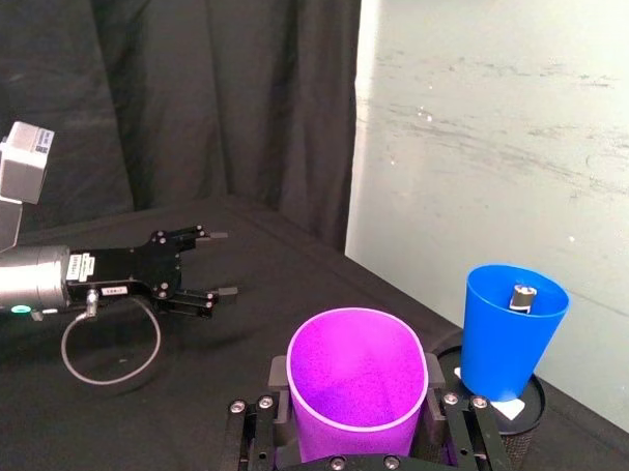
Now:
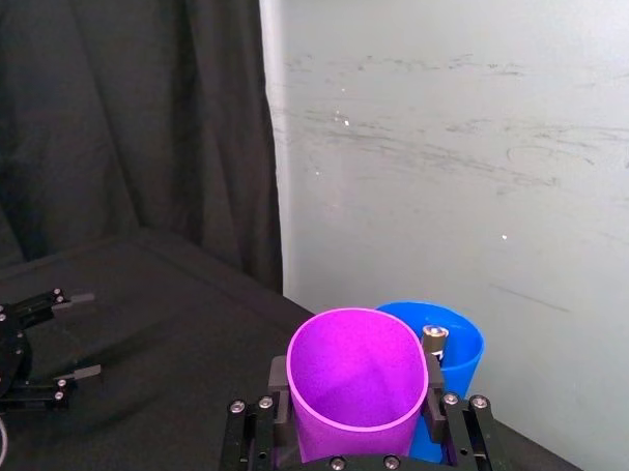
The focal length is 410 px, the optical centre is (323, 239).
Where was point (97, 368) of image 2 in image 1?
[235, 289]
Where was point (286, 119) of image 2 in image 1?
[370, 110]
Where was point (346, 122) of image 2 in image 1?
[429, 118]
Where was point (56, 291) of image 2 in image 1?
[198, 227]
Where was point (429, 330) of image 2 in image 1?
[520, 288]
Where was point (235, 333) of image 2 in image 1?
[321, 290]
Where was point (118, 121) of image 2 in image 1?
[225, 97]
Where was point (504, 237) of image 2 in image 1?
[571, 239]
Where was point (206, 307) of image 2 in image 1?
[294, 267]
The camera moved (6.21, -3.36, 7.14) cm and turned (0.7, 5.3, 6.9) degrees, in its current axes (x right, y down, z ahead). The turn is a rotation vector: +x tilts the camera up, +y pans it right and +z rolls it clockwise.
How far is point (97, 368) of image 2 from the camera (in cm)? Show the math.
In image 1: (235, 289)
Lens distortion: small
With the camera's turn undone = (235, 289) rotated by (-0.7, -5.3, -6.9) degrees = (202, 308)
Parallax in x = 202 - 97 = 105 px
Pixels from centre = 202 - 323 = -121 px
Depth = (focal length * move right - pixels from centre * move ahead) / parallax = (410 * 6.21 - (-121) * 7.14) / 105 = (2546.1 - (-863.94)) / 105 = 3410.04 / 105 = 32.5 cm
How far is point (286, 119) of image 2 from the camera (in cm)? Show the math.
In image 1: (370, 110)
Lens distortion: small
With the camera's turn undone = (370, 110) rotated by (-0.7, -5.3, -6.9) degrees = (316, 114)
Parallax in x = 316 - 286 = 30 px
Pixels from centre = 316 - 323 = -7 px
Depth = (focal length * move right - pixels from centre * move ahead) / parallax = (410 * 6.21 - (-7) * 7.14) / 30 = (2546.1 - (-49.98)) / 30 = 2596.08 / 30 = 86.5 cm
